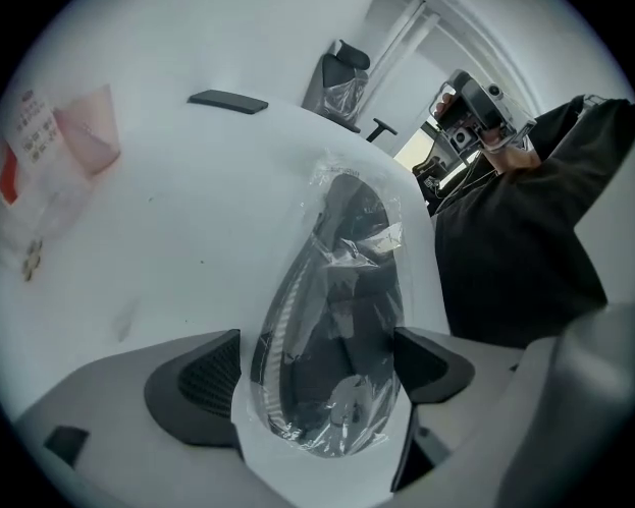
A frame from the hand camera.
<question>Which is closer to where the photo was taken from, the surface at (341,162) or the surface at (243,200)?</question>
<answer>The surface at (243,200) is closest.</answer>
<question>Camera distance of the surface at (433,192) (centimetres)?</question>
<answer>Roughly 129.0 cm from the viewpoint.</answer>
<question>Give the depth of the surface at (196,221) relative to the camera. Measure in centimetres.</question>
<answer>The camera is 12.2 cm from the surface at (196,221).</answer>
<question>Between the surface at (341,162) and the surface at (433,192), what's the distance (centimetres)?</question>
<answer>I get 161.4 cm.</answer>
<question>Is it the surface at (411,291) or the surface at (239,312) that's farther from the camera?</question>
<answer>The surface at (411,291), by depth.</answer>
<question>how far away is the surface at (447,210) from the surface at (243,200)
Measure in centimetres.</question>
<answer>It comes to 37.5 cm.</answer>
